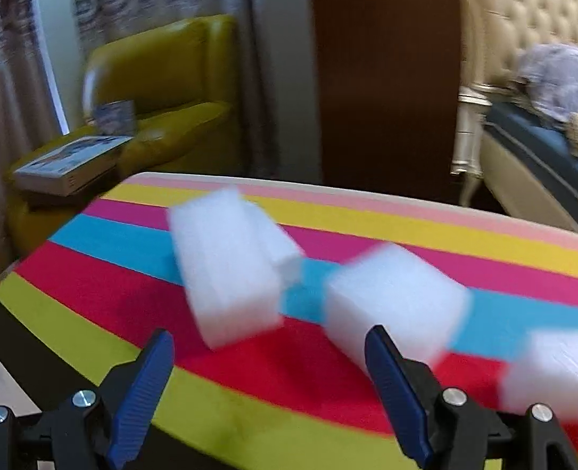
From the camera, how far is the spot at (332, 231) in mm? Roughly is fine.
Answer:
About 310 mm.
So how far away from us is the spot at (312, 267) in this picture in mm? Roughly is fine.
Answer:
About 271 mm.
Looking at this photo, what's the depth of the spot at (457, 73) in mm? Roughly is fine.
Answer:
About 477 mm.
